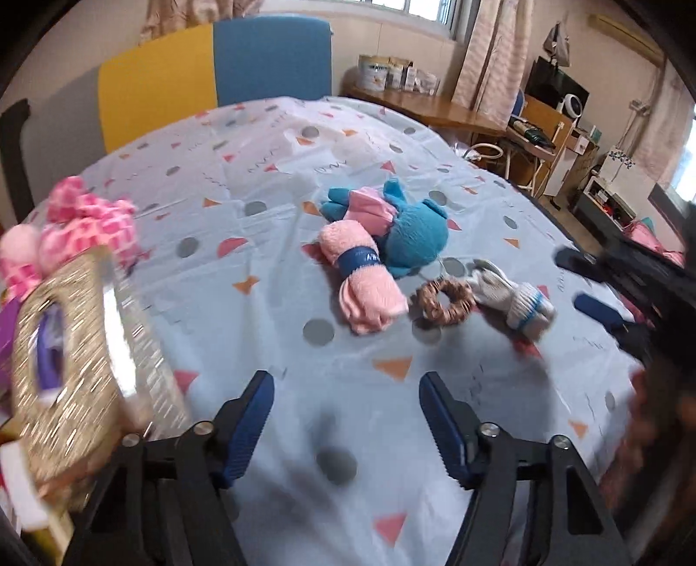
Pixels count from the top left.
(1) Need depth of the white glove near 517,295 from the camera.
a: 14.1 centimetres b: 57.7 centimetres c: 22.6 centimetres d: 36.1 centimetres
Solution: c
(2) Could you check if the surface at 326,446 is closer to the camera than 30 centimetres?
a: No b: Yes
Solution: b
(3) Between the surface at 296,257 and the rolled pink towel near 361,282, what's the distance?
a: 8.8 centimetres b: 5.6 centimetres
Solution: a
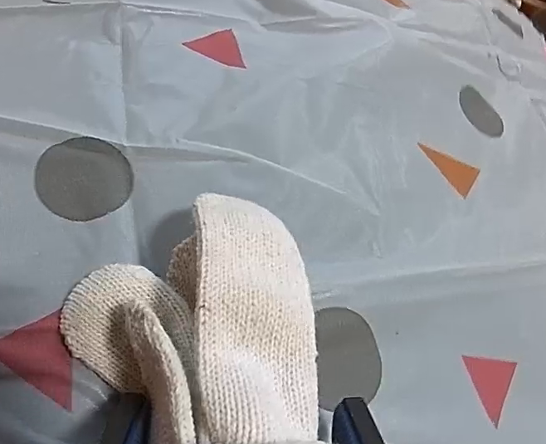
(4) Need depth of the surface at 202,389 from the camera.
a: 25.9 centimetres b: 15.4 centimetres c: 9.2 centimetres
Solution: c
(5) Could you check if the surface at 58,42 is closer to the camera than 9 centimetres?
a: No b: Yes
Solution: a
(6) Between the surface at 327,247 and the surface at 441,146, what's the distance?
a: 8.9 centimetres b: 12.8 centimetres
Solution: a
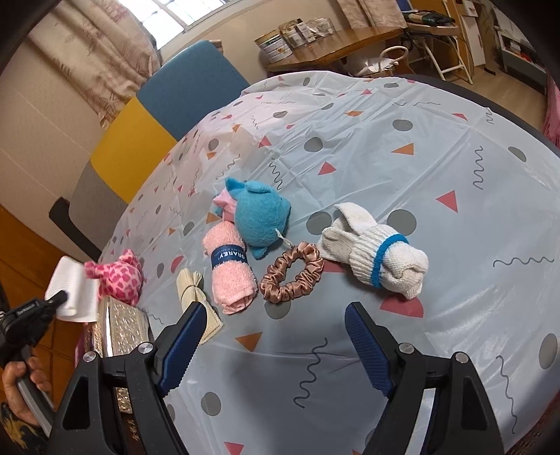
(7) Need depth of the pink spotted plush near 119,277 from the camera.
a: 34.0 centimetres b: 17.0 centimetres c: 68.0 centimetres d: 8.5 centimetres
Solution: a
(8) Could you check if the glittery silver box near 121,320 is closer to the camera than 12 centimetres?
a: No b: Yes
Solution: a
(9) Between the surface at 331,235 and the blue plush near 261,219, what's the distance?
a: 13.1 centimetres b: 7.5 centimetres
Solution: b
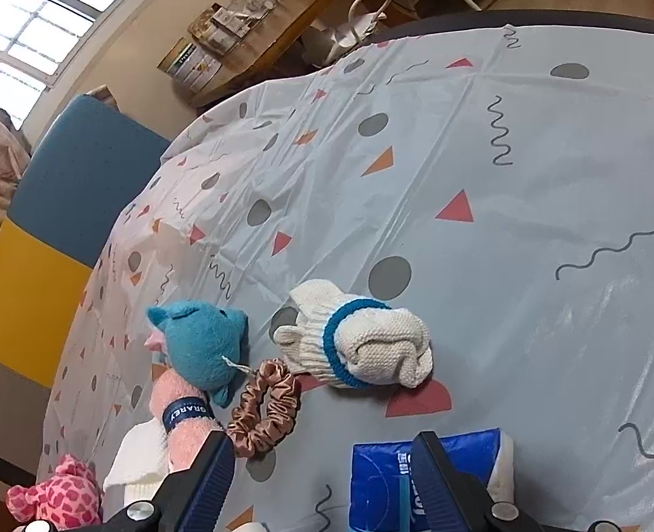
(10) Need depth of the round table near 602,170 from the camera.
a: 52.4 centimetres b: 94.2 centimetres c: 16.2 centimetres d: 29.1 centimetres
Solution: c
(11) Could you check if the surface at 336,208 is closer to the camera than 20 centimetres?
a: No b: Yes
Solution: a
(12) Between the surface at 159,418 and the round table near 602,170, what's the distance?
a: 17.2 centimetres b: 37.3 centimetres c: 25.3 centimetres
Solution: b
